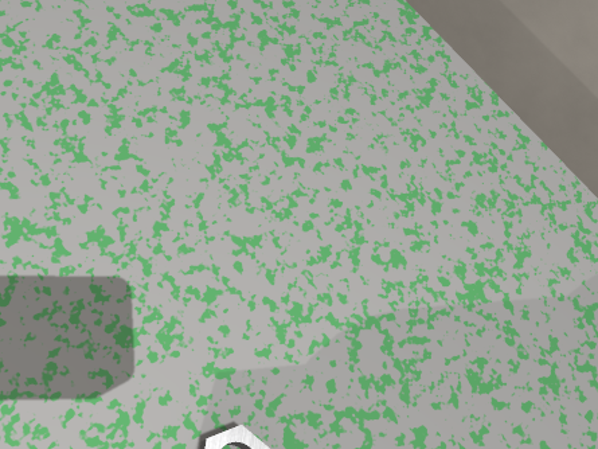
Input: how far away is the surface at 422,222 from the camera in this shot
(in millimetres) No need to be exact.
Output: 256 mm
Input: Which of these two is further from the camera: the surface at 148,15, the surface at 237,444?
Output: The surface at 148,15
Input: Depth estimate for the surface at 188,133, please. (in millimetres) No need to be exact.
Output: 242 mm
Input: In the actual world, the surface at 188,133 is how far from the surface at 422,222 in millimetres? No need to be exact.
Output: 90 mm
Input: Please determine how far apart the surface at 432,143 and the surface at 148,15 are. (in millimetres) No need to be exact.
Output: 117 mm
